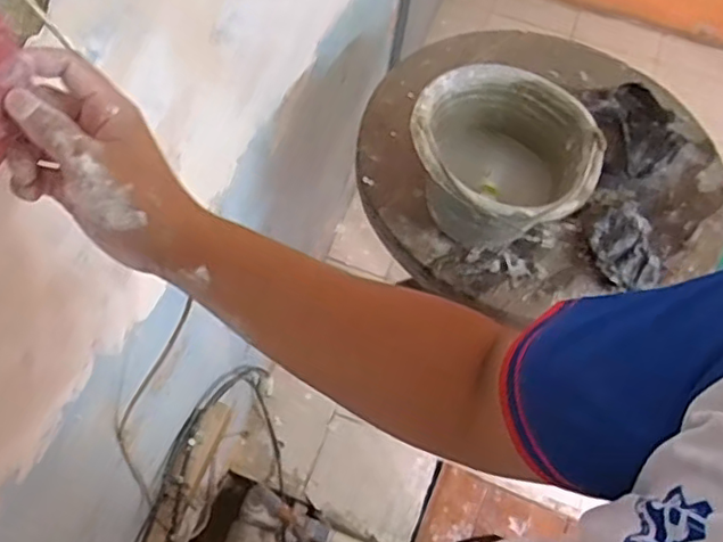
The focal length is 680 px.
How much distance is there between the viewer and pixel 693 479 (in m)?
0.254

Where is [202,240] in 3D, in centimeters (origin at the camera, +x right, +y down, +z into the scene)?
(-9.7, -1.8, 40.7)

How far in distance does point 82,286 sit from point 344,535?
41.08 inches

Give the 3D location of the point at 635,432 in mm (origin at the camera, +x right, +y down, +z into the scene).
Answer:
(129, 76, 321)

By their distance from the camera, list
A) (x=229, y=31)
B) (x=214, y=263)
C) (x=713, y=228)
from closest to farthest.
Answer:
(x=214, y=263) < (x=229, y=31) < (x=713, y=228)

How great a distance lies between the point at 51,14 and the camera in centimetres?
46.5

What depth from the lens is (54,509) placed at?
762 millimetres

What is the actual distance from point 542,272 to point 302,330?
2.071ft

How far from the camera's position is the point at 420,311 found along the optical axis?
0.446 m

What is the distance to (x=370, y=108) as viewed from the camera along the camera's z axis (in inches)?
44.79

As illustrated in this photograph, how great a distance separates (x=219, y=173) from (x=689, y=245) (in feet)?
2.338

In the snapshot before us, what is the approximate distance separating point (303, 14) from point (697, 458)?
3.000 feet

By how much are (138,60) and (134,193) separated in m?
0.219

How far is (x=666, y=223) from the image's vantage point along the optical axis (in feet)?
3.489

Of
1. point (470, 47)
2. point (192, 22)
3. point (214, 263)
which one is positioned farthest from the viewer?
point (470, 47)

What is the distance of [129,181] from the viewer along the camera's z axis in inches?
15.25

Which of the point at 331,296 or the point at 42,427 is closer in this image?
the point at 331,296

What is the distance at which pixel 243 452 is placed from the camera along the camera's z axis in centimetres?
152.5

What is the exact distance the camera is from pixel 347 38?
1.295 metres

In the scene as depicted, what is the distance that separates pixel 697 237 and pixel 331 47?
0.700 meters

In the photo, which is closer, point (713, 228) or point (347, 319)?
point (347, 319)

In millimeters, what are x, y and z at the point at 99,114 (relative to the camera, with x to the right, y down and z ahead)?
(-157, -93, 400)

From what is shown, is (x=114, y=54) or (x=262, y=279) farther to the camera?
(x=114, y=54)
